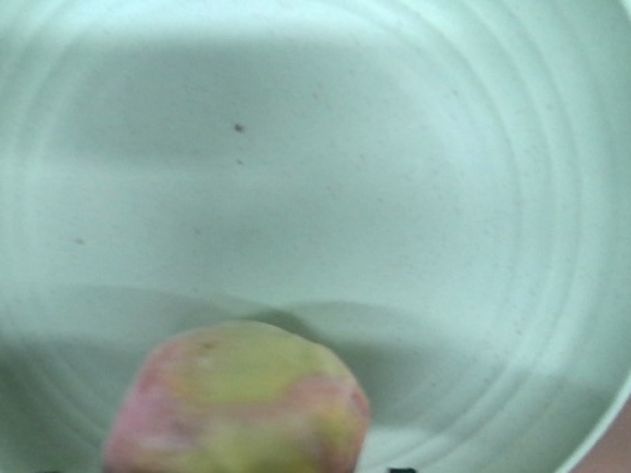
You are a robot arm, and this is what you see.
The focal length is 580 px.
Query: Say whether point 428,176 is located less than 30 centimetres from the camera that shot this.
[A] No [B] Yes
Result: [B]
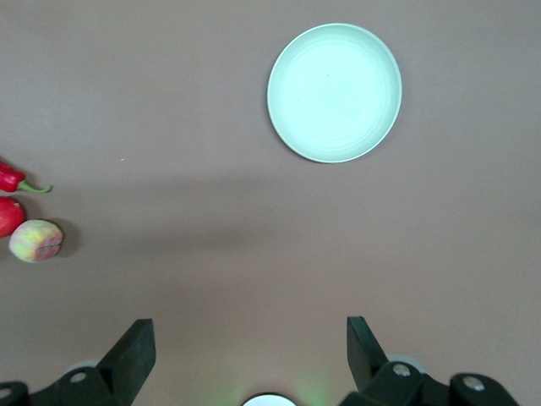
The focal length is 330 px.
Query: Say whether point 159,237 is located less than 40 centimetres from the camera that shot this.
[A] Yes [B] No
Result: [B]
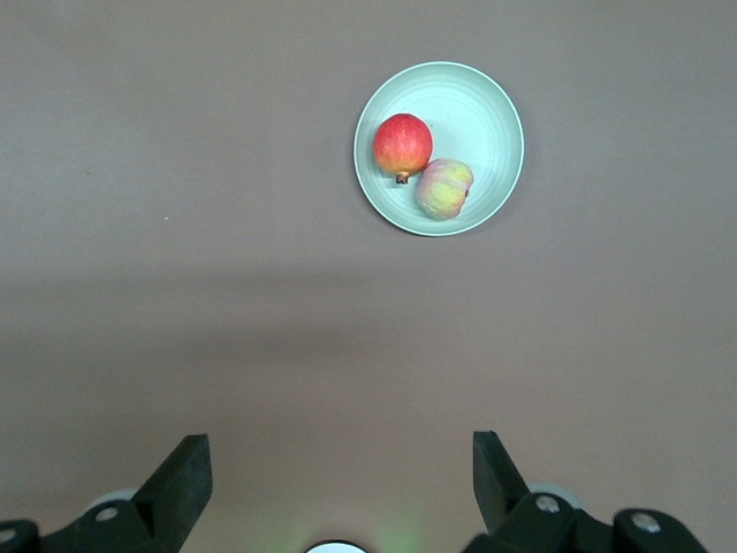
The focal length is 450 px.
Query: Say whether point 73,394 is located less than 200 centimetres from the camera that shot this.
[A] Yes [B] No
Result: [A]
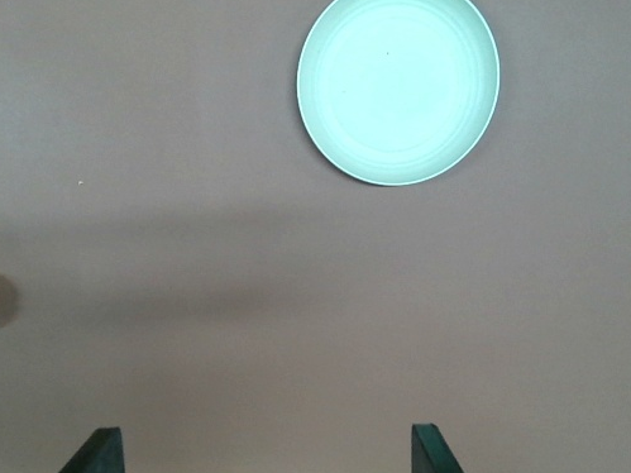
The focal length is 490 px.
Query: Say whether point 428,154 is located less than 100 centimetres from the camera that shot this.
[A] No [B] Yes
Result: [B]
